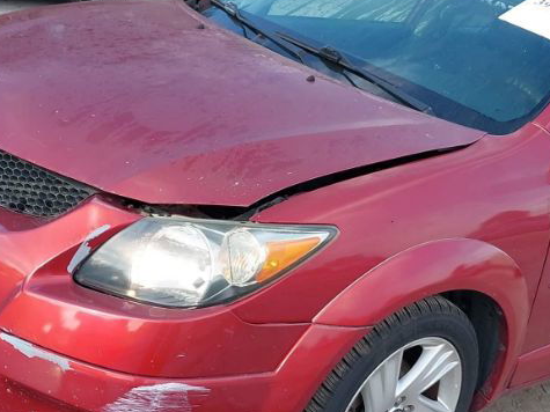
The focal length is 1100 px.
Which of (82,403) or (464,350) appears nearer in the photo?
(82,403)

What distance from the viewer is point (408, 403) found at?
10.6 ft

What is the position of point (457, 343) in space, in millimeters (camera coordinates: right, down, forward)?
(541, 406, 3231)

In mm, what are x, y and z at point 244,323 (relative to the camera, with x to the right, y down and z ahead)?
(-73, 288, 2722)

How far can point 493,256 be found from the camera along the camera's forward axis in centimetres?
318

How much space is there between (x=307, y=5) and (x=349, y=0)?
157 millimetres

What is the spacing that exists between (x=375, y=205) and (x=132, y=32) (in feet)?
4.06

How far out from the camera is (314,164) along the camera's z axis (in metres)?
2.90

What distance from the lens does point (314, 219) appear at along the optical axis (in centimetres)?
280

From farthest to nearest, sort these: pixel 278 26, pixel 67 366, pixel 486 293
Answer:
pixel 278 26, pixel 486 293, pixel 67 366

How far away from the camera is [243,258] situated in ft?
8.97

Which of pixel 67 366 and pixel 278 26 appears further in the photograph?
pixel 278 26

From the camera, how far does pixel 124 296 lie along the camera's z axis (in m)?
2.74

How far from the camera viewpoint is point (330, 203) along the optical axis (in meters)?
2.85

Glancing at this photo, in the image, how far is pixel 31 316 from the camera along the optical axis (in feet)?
9.03

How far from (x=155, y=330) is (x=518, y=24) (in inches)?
71.8

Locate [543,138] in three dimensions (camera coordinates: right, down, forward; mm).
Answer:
(828, -210, 3360)

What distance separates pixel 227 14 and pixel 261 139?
1334 mm

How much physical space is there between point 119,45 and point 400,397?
1410 mm

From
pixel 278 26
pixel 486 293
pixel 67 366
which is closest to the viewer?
pixel 67 366

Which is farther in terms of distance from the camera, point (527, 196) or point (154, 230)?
point (527, 196)

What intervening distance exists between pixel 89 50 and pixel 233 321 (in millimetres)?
1191

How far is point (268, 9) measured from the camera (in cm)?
417
